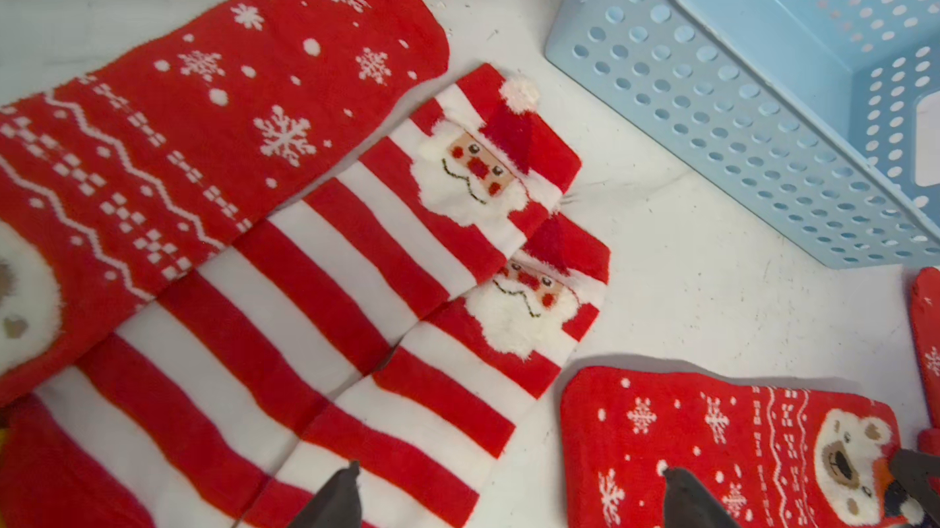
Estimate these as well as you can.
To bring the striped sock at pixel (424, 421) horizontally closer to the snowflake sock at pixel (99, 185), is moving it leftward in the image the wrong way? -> no
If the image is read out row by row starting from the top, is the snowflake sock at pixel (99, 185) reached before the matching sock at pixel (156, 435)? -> yes
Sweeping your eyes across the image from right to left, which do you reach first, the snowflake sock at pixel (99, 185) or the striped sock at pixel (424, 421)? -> the striped sock
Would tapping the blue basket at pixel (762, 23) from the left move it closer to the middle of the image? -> no
